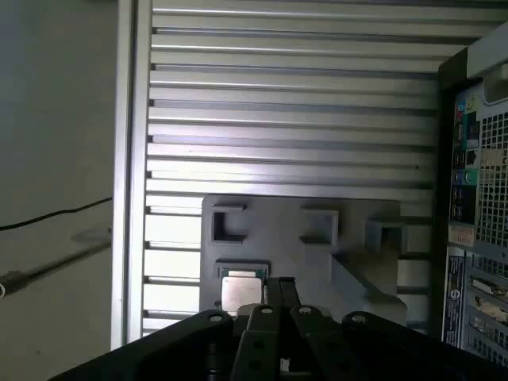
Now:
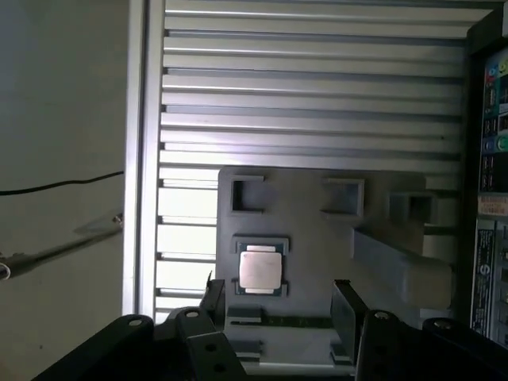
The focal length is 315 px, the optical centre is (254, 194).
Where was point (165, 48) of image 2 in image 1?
[152, 81]
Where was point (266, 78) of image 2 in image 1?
[248, 109]
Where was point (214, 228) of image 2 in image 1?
[199, 254]
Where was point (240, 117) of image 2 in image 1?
[224, 147]
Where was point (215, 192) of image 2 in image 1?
[199, 219]
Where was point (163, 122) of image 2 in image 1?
[149, 152]
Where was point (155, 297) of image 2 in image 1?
[143, 318]
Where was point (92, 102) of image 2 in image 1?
[88, 109]
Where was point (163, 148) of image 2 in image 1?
[150, 177]
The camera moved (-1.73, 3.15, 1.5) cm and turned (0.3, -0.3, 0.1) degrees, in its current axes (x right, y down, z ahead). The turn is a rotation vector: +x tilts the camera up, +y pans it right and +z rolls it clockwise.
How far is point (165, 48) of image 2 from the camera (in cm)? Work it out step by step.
Match in image 1: (152, 81)
Lens distortion: small
Without the rotation = (152, 81) rotated by (-0.3, 0.3, -0.1) degrees = (154, 83)
Shift in y = 83 − 48 = 35 px
Pixels from centre = 83 − 194 = -111 px
Depth = (focal length × move down − pixels from centre × move ahead) / shift = (315 × 3.15 − (-111) × 1.5) / 35 = (992.25 − (-166.5)) / 35 = 1158.75 / 35 = 33.1 cm
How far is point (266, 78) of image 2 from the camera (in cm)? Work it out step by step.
Match in image 1: (248, 109)
Lens distortion: small
Without the rotation = (248, 109) rotated by (-0.3, 0.3, -0.1) degrees = (250, 111)
Shift in y = 111 − 78 = 33 px
Pixels from centre = 111 − 194 = -83 px
Depth = (focal length × move down − pixels from centre × move ahead) / shift = (315 × 3.15 − (-83) × 1.5) / 33 = (992.25 − (-124.5)) / 33 = 1116.75 / 33 = 33.8 cm
